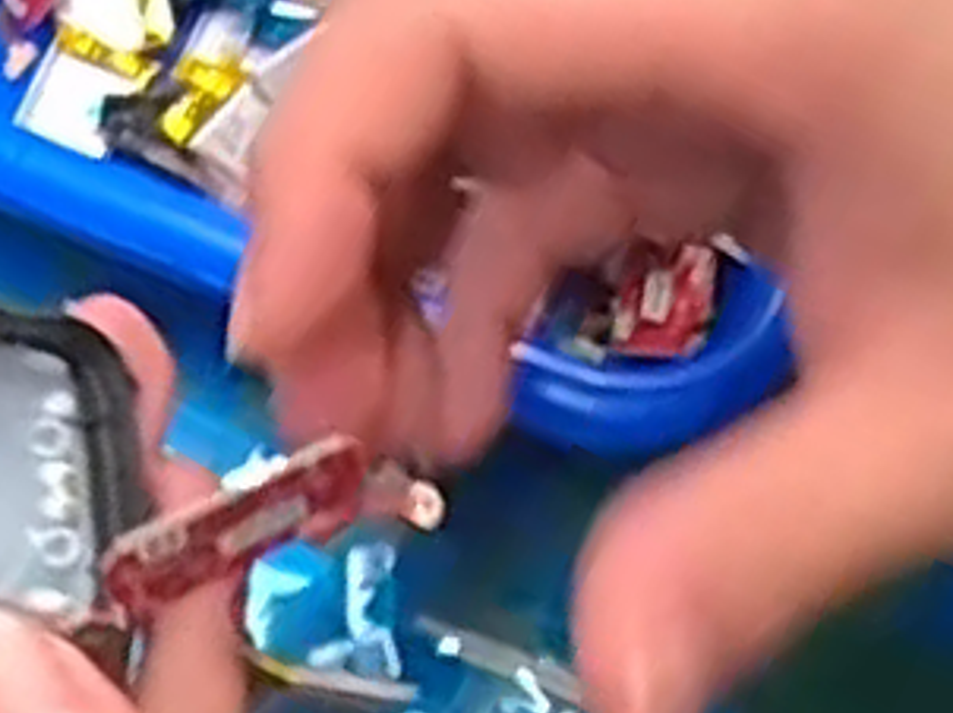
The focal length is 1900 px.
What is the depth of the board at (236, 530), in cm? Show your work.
Opposite edges: (104, 593), (370, 465)
True size ≈ 3.1 cm
Apparent size = √((370 - 104)² + (593 - 465)²) = 295 px
Distance from the camera = focal length × true size / apparent size = 1900 × 3.1 / 295 = 20.0 cm
